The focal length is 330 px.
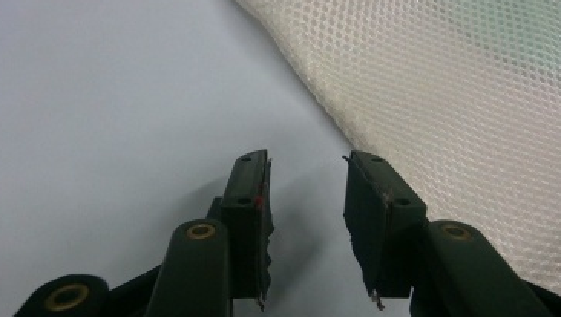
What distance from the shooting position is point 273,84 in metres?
0.150

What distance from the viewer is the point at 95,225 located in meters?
0.116

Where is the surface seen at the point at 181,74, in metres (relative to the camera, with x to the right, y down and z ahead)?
(-0.044, -0.037, 0.148)

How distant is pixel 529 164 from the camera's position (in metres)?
0.142

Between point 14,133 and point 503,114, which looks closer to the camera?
point 14,133

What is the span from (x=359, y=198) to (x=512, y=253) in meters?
0.079

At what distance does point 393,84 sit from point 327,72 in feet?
0.101

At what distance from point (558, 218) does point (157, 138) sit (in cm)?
16.4

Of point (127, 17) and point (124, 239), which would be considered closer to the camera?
point (124, 239)

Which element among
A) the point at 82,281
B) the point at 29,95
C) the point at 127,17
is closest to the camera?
the point at 82,281

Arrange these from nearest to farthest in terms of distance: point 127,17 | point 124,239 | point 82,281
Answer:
1. point 82,281
2. point 124,239
3. point 127,17

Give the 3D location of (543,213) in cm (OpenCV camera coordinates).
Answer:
(10.5, 2.2, 13.2)

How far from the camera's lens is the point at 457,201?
0.130 m

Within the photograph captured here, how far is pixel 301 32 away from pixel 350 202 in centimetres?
8.8

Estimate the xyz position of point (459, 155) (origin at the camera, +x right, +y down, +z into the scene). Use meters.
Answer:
(0.075, -0.001, 0.140)

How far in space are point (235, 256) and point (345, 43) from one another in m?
0.116

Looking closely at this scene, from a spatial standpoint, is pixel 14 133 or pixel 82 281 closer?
pixel 82 281

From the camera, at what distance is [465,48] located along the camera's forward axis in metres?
0.166

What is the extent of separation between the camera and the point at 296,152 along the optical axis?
0.445 ft

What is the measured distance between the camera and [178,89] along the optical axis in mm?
145

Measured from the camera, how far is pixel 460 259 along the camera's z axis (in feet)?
0.199

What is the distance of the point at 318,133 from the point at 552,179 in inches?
3.98

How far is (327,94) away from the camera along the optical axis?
5.64 inches
